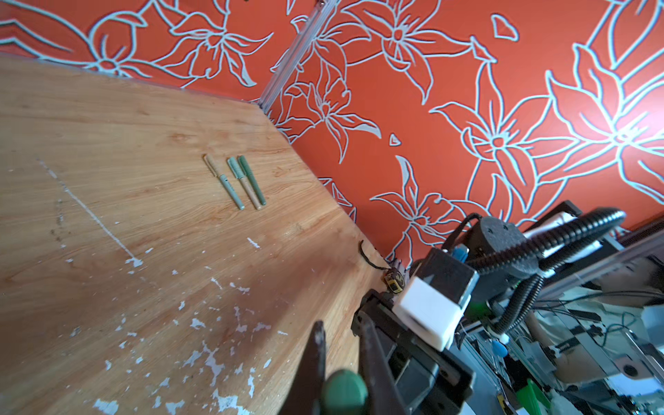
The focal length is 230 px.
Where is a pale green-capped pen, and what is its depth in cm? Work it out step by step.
Location: (240, 159)
Edges: (240, 155), (264, 205)
Size in pixels = sqrt((264 - 240)**2 + (205 - 155)**2) = 55 px
True size ~ 13.3 cm
Distance = focal length * true size / size in pixels = 230 * 13.3 / 55 = 55.6 cm
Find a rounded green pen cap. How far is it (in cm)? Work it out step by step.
Location: (344, 388)
Edges: (322, 392), (367, 392)
Size in pixels = 367 - 322 = 45 px
True size ~ 1.2 cm
Distance = focal length * true size / size in pixels = 230 * 1.2 / 45 = 6.1 cm
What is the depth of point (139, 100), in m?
0.46
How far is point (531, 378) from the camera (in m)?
1.08
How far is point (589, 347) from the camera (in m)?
0.61
